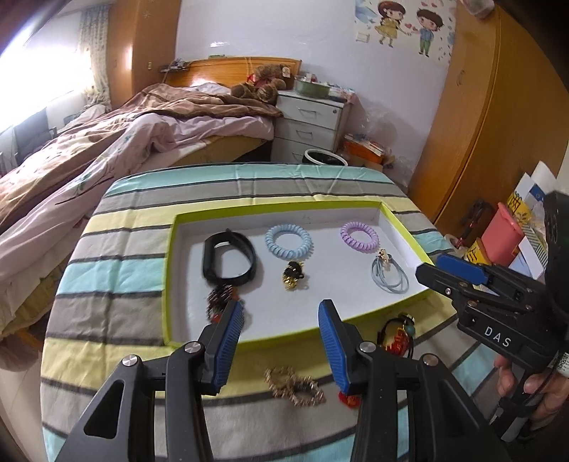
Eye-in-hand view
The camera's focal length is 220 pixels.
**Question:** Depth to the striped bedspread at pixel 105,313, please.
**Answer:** 15 cm.

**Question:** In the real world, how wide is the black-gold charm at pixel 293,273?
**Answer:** 2 cm.

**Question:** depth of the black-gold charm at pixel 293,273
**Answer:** 21 cm.

